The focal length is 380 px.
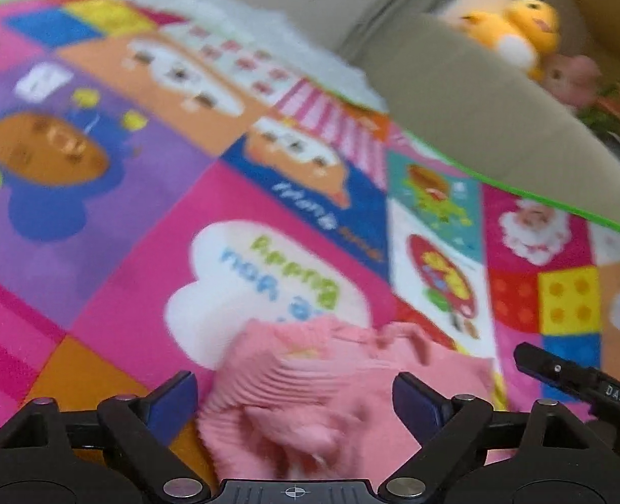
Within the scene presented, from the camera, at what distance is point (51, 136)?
0.189 metres

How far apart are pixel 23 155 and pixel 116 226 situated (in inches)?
3.00

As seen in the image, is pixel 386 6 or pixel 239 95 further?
pixel 386 6

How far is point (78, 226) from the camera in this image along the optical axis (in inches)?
6.41

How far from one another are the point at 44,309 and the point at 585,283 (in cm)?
59.8

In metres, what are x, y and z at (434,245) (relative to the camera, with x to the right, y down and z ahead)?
(0.163, -0.010, 0.482)

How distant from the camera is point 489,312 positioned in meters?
0.462

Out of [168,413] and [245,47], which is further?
[245,47]

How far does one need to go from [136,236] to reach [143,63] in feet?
0.773

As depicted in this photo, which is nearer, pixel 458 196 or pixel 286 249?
pixel 286 249

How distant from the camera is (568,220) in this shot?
1.621ft

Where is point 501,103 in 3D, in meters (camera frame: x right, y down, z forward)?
(0.397, -0.316, 0.676)

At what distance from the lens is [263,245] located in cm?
25.4

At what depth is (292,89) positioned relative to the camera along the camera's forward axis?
0.527 meters

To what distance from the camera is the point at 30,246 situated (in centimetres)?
13.7

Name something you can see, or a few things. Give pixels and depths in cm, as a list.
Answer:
- patchwork play mat (171, 190): 23.1 cm
- ribbed pink knitted garment (333, 397): 15.1 cm

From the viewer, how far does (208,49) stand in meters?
0.448

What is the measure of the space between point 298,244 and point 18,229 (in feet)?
0.632
